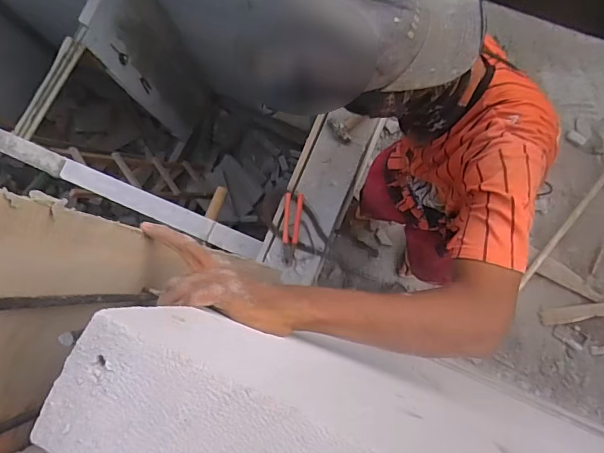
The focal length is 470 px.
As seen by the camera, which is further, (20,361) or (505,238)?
(505,238)

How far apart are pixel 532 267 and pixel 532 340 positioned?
0.300 meters

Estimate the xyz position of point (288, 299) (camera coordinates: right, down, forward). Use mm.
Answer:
(-13, 70, 450)

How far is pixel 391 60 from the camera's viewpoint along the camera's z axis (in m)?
0.569

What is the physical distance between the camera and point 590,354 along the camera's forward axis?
1.900 metres

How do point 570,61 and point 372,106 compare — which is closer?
point 372,106

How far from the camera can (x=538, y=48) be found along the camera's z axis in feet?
6.964

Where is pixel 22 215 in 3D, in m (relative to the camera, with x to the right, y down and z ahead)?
(-0.166, -0.007, 0.274)

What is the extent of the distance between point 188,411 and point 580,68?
2354 millimetres

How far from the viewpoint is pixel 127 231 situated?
40.5 cm

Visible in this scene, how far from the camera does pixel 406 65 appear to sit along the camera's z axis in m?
0.585

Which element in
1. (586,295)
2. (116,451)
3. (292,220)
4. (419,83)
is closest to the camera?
(116,451)

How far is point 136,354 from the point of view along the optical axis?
0.233 meters

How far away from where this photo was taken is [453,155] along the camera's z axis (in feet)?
2.248

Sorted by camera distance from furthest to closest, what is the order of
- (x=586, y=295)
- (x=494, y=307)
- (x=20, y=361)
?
(x=586, y=295) → (x=494, y=307) → (x=20, y=361)

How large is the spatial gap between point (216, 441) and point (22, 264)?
17.1 centimetres

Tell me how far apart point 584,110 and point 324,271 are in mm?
1319

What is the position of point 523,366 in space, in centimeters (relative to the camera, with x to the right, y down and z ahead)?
(89.6, 56.5, 190.7)

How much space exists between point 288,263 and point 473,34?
0.968 metres

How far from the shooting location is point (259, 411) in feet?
0.729

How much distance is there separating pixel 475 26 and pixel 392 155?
2.077ft

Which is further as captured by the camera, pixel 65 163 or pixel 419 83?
pixel 65 163

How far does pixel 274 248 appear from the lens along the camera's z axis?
1.464m
